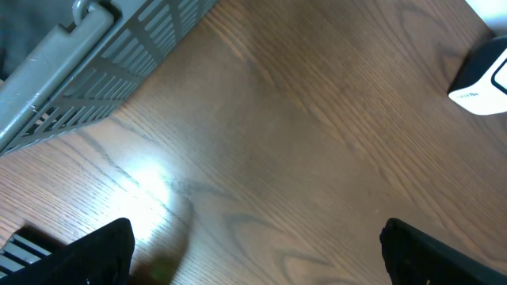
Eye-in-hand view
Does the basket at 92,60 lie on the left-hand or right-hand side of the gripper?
left
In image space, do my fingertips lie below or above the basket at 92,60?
below
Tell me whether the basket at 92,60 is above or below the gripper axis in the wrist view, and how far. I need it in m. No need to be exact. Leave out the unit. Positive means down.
-0.05
